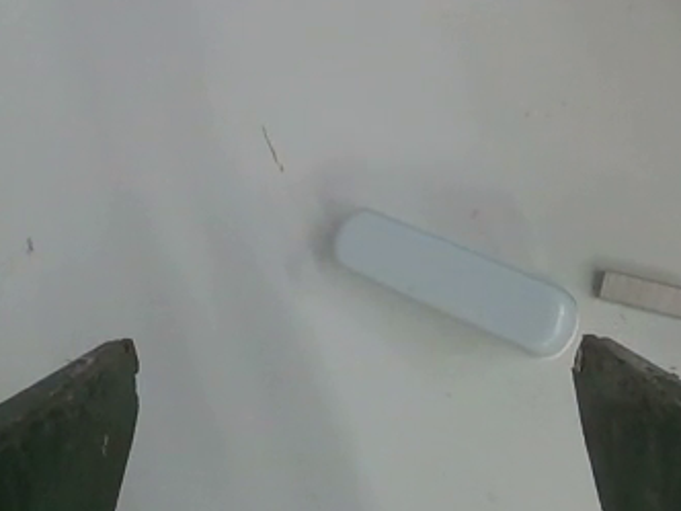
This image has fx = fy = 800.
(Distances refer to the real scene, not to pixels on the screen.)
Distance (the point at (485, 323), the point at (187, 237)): 6.1in.
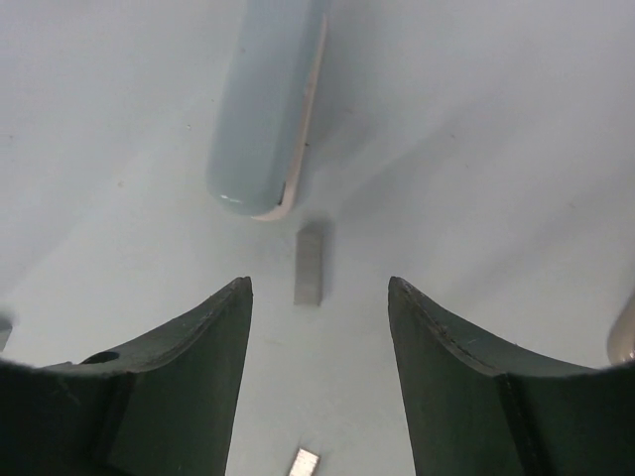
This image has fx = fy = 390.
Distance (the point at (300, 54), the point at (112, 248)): 5.4in.
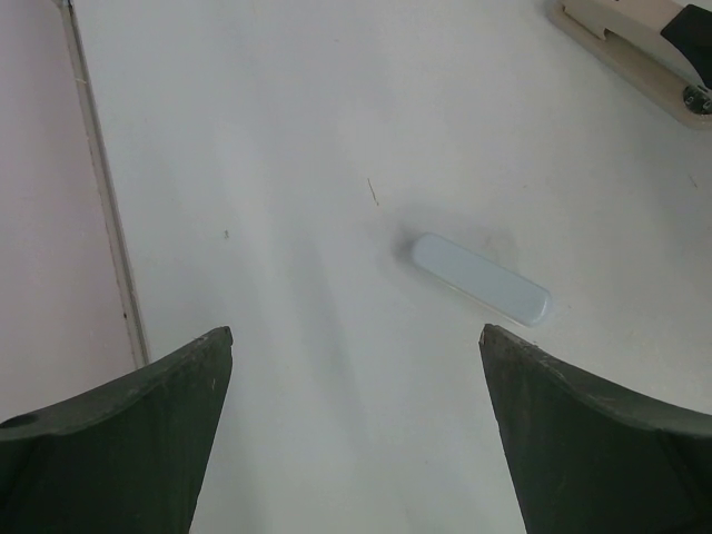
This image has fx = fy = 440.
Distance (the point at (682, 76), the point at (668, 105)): 0.8in.
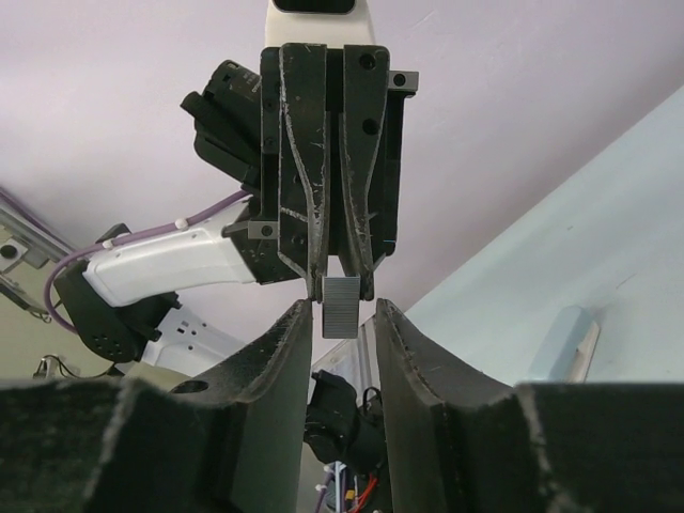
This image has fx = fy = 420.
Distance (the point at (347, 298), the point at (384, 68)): 4.3in.
